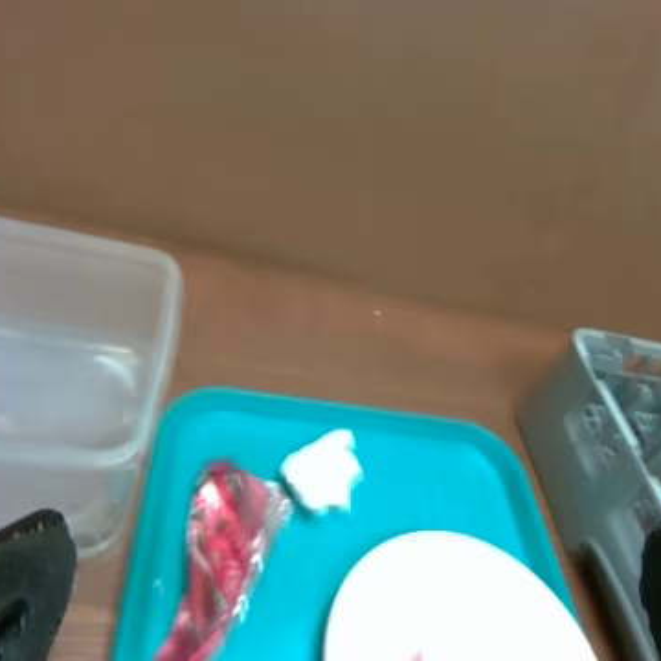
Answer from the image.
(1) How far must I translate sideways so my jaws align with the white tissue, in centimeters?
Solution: Left: 3.0 cm
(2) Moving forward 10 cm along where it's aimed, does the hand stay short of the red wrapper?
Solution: Yep
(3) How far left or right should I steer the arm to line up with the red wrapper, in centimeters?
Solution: Left: 7.9 cm
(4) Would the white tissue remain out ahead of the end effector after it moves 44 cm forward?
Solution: Nope
